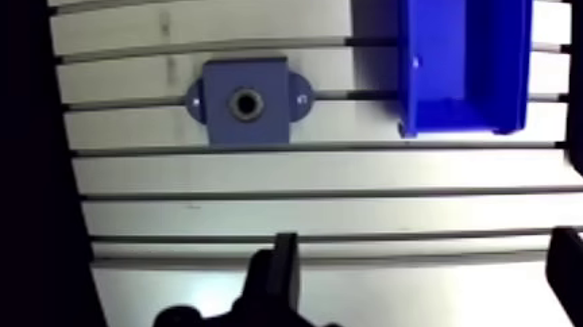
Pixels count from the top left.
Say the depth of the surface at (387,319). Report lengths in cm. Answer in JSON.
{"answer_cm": 55.1}
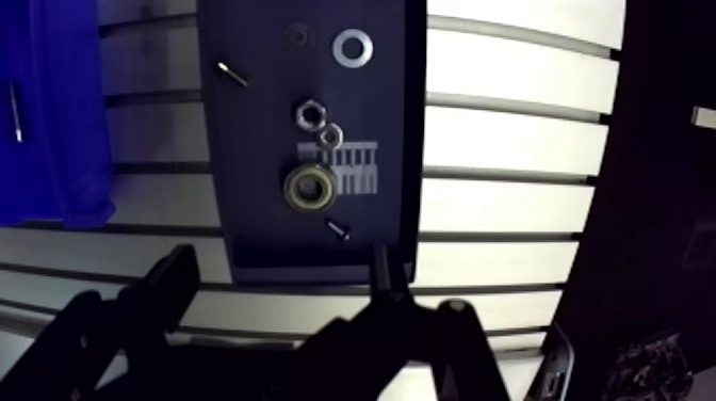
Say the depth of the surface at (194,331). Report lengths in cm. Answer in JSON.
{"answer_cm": 33.0}
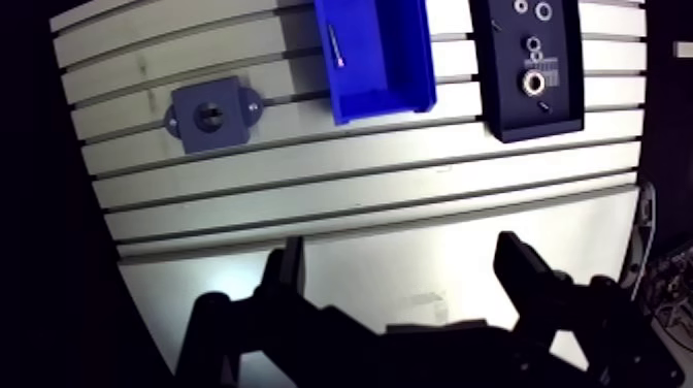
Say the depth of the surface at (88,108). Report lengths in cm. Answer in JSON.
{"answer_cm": 42.3}
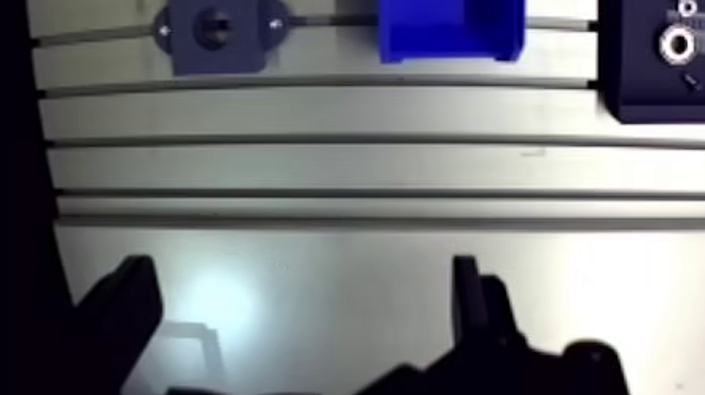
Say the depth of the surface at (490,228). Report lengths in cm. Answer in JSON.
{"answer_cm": 52.5}
